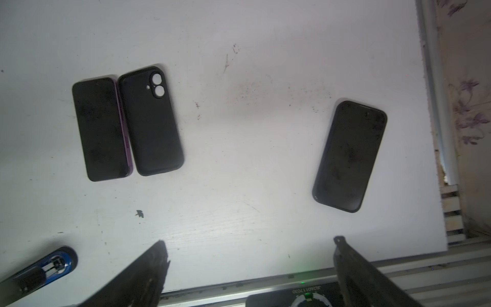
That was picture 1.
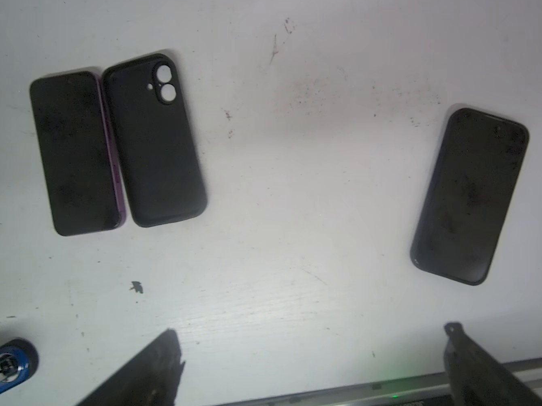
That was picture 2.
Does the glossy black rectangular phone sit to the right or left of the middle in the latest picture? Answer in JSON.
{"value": "left"}
